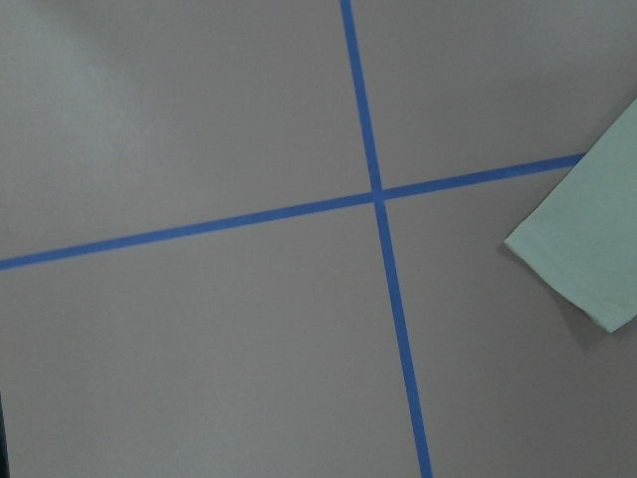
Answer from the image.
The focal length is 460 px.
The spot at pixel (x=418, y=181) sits 17 in from the camera.
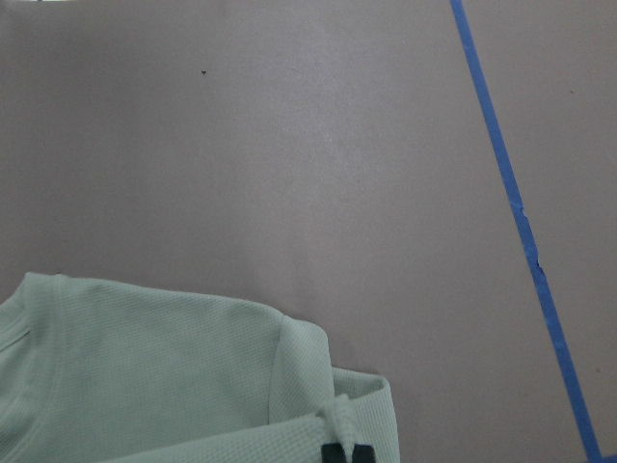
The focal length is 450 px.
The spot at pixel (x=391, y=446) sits 10 in from the camera.
